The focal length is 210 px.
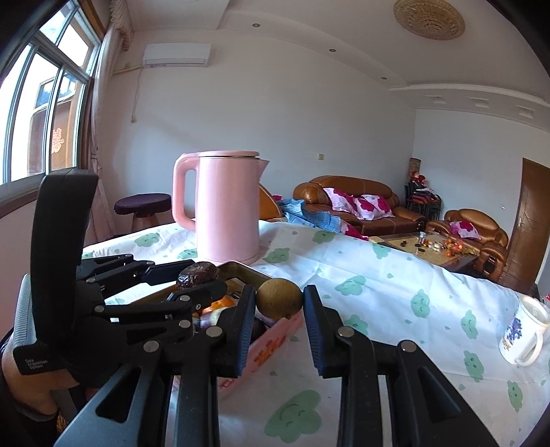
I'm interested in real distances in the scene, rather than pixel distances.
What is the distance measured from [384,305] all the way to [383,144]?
3.894m

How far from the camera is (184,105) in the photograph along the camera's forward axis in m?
1.916

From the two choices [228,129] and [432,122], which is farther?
[432,122]

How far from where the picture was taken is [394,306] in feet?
1.045

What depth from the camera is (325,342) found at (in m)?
0.070

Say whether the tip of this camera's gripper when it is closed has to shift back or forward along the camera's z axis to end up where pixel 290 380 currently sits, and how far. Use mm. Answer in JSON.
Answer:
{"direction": "forward", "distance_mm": 62}

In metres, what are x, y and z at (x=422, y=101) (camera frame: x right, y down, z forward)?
(2.968, -2.757, 2.861)

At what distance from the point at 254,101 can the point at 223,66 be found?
65.4cm

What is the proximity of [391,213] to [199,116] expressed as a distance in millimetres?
2957

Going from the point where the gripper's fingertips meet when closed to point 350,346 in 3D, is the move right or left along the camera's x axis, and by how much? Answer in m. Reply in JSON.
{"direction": "right", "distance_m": 0.025}

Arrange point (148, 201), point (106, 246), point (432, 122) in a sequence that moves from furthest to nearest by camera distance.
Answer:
point (432, 122) → point (148, 201) → point (106, 246)

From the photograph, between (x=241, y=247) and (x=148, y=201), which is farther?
(x=148, y=201)

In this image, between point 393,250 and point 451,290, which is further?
point 393,250

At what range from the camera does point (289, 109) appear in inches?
96.23

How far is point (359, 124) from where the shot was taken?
2956 mm

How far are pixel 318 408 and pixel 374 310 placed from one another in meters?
0.204

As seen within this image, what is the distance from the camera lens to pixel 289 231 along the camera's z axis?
50.4 centimetres

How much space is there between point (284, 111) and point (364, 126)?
1.526 metres

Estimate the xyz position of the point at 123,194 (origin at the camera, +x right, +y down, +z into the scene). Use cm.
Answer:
(-177.7, -48.6, 193.6)

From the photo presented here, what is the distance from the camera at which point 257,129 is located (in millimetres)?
2378

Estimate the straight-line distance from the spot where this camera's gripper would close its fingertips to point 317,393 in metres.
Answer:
0.142

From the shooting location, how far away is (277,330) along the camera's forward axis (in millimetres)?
222

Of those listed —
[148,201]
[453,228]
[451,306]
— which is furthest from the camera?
[453,228]

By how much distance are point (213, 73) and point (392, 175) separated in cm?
355.9

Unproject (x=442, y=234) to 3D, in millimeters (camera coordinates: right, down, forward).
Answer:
(2490, -37, 2479)

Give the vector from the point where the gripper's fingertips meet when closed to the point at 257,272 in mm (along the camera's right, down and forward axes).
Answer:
(-31, 19, 194)

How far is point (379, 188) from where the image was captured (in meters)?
3.180
